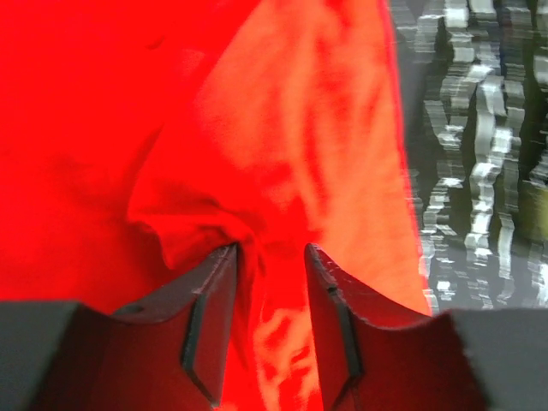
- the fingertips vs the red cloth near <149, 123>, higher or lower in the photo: Lower.
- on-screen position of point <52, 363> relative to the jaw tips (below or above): Below.
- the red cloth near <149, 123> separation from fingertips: 72 millimeters.
